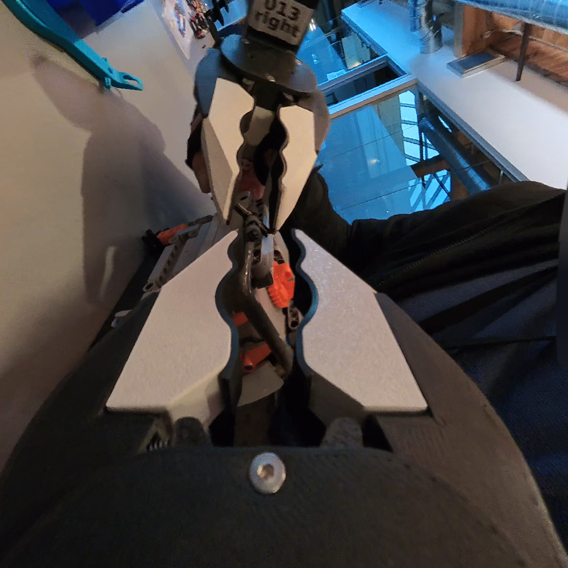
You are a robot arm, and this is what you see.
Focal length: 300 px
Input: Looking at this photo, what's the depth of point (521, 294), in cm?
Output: Roughly 30.3 centimetres.
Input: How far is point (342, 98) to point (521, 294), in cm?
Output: Roughly 528.9 centimetres.
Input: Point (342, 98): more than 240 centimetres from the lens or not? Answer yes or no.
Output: Yes.
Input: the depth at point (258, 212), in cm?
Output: Roughly 16.7 centimetres.
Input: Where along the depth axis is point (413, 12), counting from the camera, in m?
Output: Roughly 3.519 metres.
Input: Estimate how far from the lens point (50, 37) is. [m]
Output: Roughly 0.177 metres.
